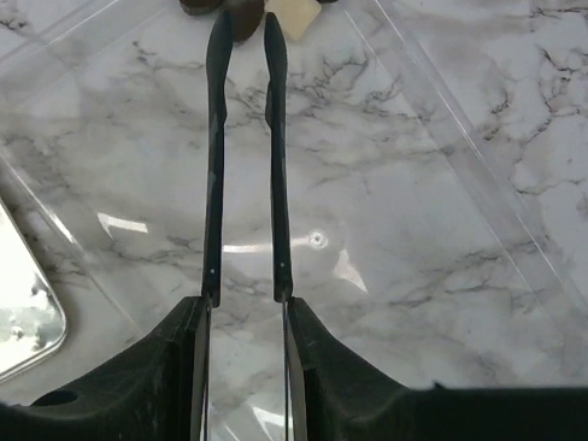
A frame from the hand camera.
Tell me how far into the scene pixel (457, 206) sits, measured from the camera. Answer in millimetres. 329 mm
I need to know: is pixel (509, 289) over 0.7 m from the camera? no
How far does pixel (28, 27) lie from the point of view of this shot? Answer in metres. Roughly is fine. 0.28 m
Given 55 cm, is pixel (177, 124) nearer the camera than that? yes
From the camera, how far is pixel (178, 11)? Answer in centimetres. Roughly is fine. 29 cm
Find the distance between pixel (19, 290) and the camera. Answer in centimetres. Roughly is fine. 27 cm
